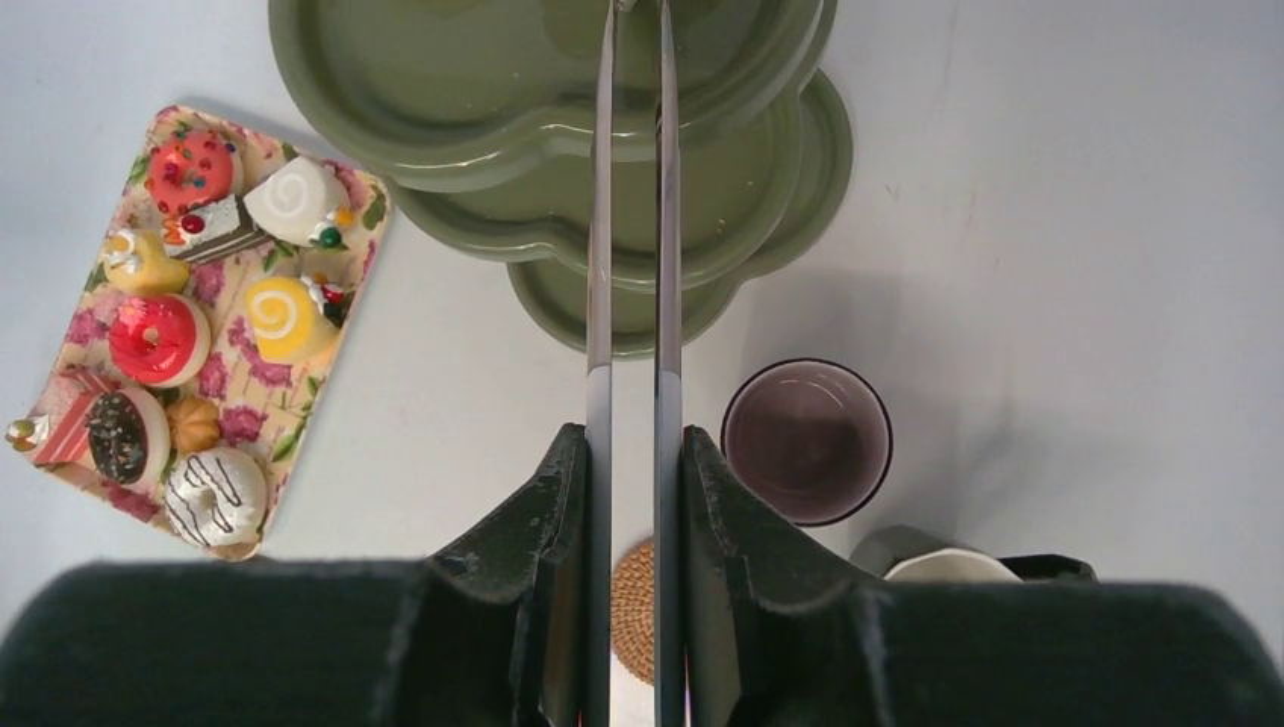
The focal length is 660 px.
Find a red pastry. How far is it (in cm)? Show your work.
Location: (158, 336)
Edge pixels: (108, 340), (209, 340)
Size in pixels = 209 − 108 = 101 px
True size ≈ 7.0 cm
Depth = focal length × true size / size in pixels = 660 × 7.0 / 101 = 45.7 cm
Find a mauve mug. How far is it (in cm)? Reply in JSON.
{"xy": [804, 423], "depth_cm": 41.9}
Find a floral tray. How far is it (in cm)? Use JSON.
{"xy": [265, 394], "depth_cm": 47.8}
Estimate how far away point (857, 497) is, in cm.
34.3
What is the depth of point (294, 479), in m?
0.475
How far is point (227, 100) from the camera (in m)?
0.500
